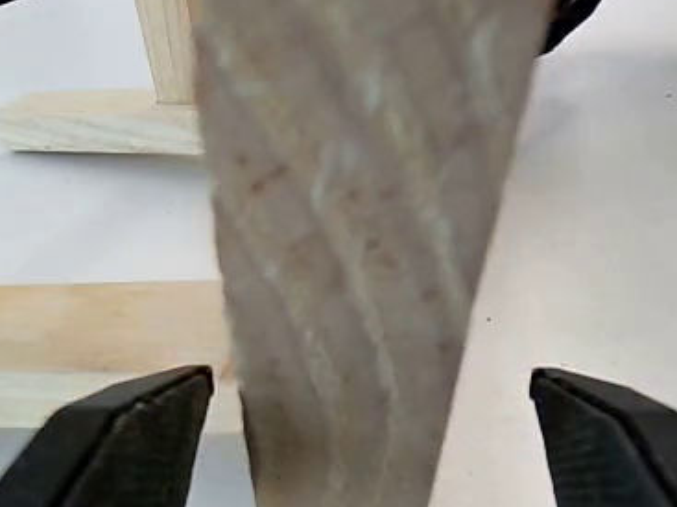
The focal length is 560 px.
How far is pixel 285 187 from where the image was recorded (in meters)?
0.069

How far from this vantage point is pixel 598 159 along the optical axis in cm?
26.8

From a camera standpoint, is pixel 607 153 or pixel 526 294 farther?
pixel 607 153

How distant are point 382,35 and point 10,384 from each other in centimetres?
12.4

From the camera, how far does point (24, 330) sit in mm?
150

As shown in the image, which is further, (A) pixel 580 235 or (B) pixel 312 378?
(A) pixel 580 235

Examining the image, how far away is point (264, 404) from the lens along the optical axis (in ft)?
0.273

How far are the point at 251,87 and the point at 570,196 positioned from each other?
8.24 inches

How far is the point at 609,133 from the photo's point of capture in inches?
11.36

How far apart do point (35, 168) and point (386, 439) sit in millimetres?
280

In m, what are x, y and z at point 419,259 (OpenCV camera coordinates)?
(0.010, 0.001, 0.068)

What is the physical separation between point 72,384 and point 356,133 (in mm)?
97

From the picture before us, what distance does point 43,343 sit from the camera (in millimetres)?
142

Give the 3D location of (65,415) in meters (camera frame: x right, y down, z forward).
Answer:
(-0.035, 0.021, 0.070)

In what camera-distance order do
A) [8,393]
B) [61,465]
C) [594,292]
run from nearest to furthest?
[61,465]
[8,393]
[594,292]

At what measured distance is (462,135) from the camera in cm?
6.2

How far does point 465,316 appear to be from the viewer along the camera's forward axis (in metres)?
0.069

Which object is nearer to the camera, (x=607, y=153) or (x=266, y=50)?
(x=266, y=50)

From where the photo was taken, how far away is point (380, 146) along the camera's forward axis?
0.064 m

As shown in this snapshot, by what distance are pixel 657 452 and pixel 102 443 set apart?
6.5 cm

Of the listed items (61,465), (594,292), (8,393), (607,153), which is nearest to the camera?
(61,465)

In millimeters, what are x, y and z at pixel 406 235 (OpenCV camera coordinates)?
(8, -2, 67)

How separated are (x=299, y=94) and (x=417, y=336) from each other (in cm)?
3.2
